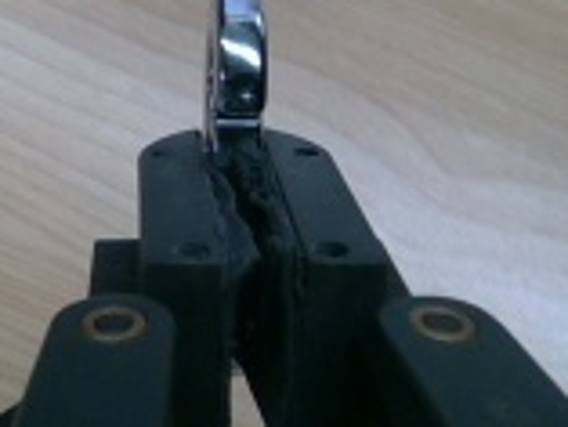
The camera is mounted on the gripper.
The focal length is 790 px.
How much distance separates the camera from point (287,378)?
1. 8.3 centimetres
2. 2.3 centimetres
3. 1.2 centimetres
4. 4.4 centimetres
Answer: 1
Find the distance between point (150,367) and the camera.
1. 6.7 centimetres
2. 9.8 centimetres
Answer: 1
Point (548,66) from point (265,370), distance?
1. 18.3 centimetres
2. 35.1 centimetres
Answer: 1
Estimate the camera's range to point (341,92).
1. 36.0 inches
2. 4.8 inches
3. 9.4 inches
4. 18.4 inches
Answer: 3
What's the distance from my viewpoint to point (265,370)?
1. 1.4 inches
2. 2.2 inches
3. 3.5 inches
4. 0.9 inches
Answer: 3
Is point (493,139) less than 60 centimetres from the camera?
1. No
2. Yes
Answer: 2
